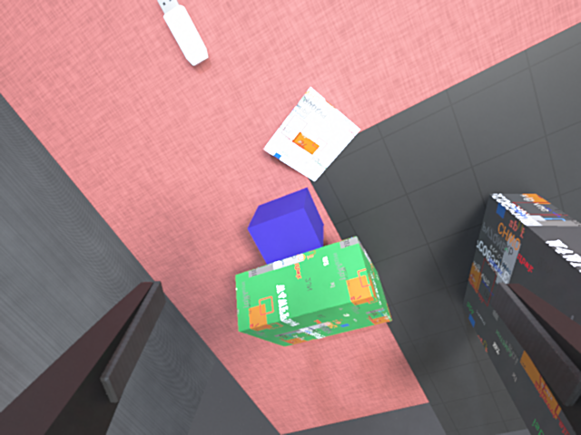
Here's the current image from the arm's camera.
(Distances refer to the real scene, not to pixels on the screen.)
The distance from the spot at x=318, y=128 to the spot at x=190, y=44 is 0.111 metres.
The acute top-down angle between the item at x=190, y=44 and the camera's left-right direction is 64 degrees.
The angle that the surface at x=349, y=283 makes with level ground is 56 degrees.
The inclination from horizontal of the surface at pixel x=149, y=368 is 90 degrees.
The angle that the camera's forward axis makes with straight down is 27 degrees.
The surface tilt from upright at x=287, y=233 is 90 degrees.
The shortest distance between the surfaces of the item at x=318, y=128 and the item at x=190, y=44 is 0.073 metres.
